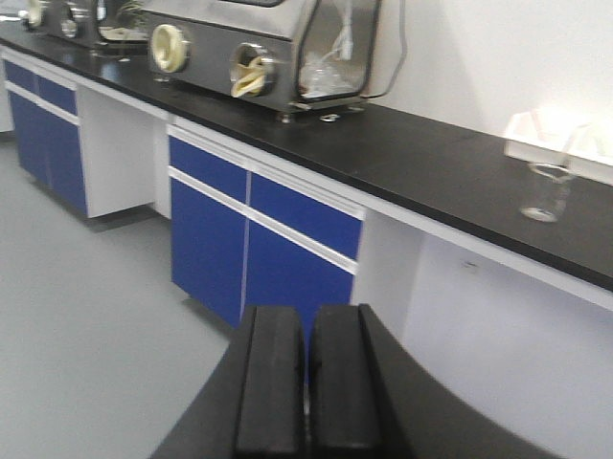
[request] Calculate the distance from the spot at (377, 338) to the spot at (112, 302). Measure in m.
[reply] about 1.77 m
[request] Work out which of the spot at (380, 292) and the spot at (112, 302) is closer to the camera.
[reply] the spot at (380, 292)
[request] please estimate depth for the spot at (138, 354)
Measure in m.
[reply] about 1.47 m
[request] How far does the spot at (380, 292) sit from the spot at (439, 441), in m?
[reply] about 1.18 m
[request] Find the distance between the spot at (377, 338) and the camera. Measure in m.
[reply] about 0.10 m
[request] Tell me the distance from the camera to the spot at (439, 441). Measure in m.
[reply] about 0.07 m
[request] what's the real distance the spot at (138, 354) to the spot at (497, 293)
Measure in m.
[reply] about 1.07 m
